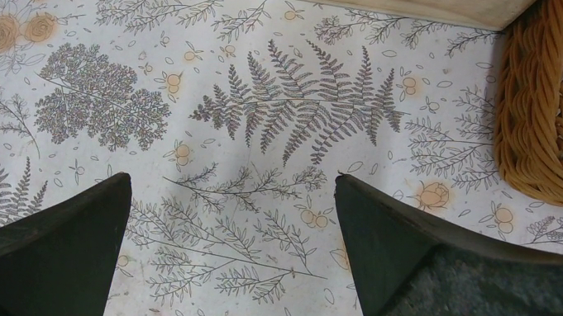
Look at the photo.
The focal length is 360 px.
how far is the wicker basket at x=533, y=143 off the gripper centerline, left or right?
161 millimeters right.
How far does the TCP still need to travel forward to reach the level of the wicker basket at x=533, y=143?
About 38 millimeters.
